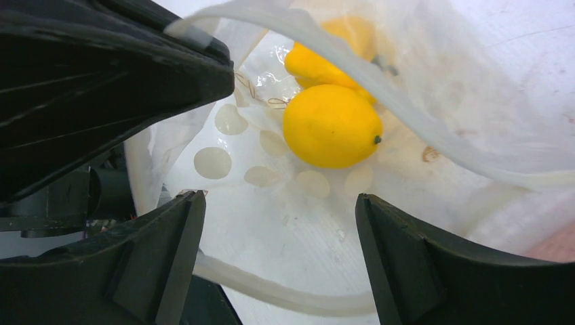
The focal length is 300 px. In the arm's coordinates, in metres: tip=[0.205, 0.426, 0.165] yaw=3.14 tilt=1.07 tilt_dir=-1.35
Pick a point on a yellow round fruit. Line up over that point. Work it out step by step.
Yellow round fruit: pixel (332, 122)
Spot straight below the gripper: (341, 202)
Error right in the image ≈ 0.012 m (as if seen from straight overhead; perspective puts the point's pixel left of the landing spot)
Error up in the image ≈ 0.058 m
Image right, in the arm's axes = (cos(yaw), sin(yaw)) = (cos(3.14), sin(3.14)) = (-1.000, 0.002)
Image up, in the arm's axes = (-sin(yaw), cos(yaw)) = (-0.002, -1.000)
Move = error right · image right + error up · image up = 0.012 · (-1.000, 0.002) + 0.058 · (-0.002, -1.000) = (-0.012, -0.058) m
New position = tip + move = (0.205, 0.426) + (-0.012, -0.058) = (0.193, 0.368) m
Length of the move = √((-0.012)² + (-0.058)²) = 0.059 m
Lined up to begin with (within 0.02 m)? 0.059 ≥ 0.02, so no
